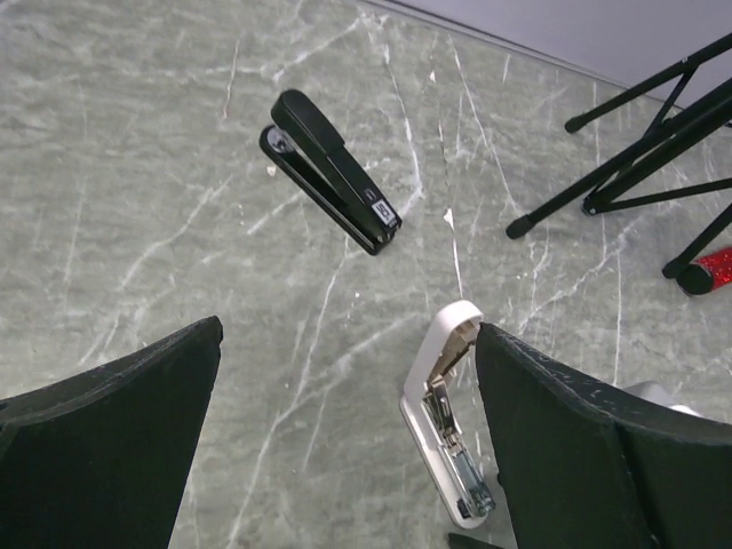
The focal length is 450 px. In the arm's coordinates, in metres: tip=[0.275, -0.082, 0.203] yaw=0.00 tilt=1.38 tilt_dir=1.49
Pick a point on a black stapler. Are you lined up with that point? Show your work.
Black stapler: at (336, 182)
Going straight down, the gripper lands at: (259, 422)
Gap right in the picture ~ 0.035 m
Gap up in the picture ~ 0.188 m
Picture right, in the arm's axes = (cos(yaw), sin(yaw)) = (cos(0.00), sin(0.00)) = (1.000, 0.000)
Picture up, in the arm's axes = (-sin(yaw), cos(yaw)) = (0.000, 1.000)
Move = gap right * picture right + gap up * picture up = 0.035 * (1.000, 0.000) + 0.188 * (0.000, 1.000) = (0.035, 0.188) m
Goal = tip + move = (0.275, -0.082) + (0.035, 0.188) = (0.310, 0.106) m
Distance to move = sqrt(0.035**2 + 0.188**2) = 0.191 m
Lined up (within 0.02 m)? 0.191 >= 0.02, so no
